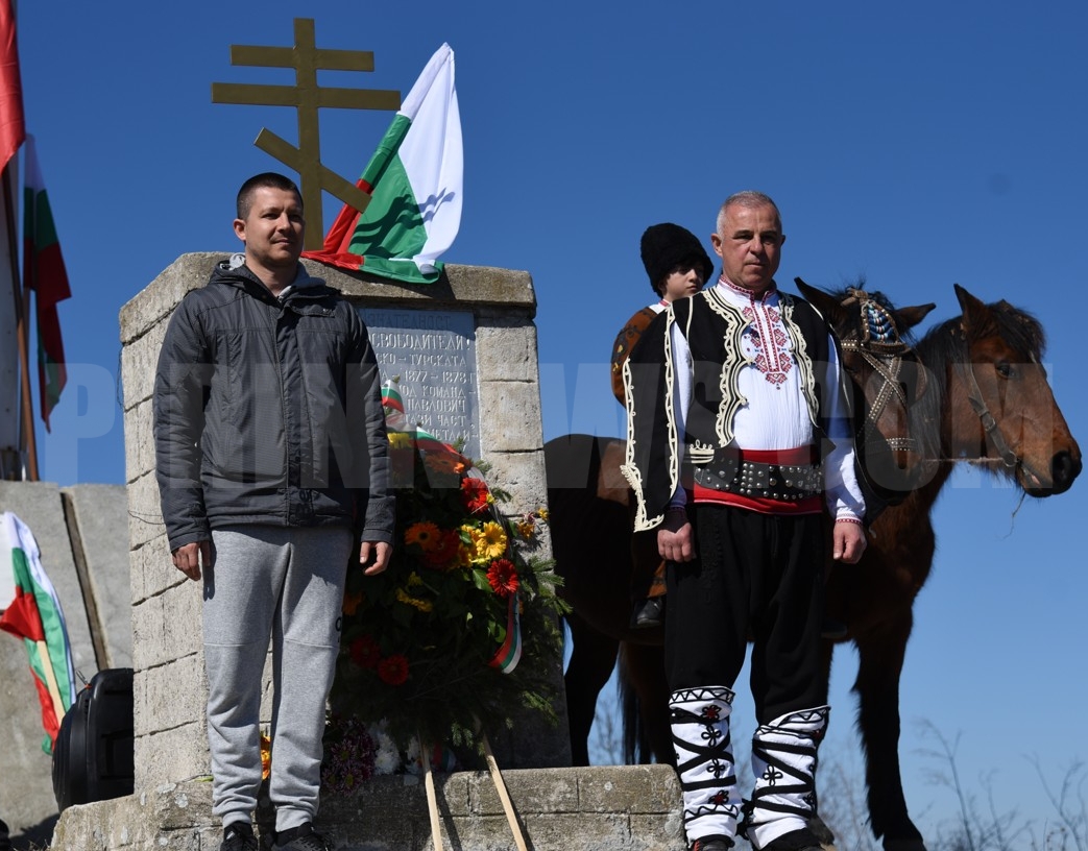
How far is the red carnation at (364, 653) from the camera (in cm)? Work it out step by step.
Edges: (367, 635), (367, 668)
Real span ≈ 11.8 cm
Apparent span = 668 - 635 = 33 px
Focal length ≈ 1620 px
Distance = focal length × real span / apparent span = 1620 × 11.8 / 33 = 579.3 cm
